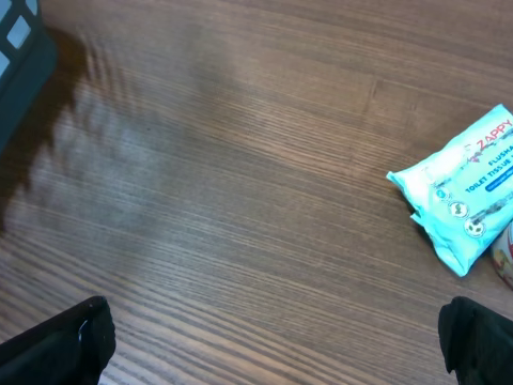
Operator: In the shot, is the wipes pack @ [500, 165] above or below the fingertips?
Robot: above
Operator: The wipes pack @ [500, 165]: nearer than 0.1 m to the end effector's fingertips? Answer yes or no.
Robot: no
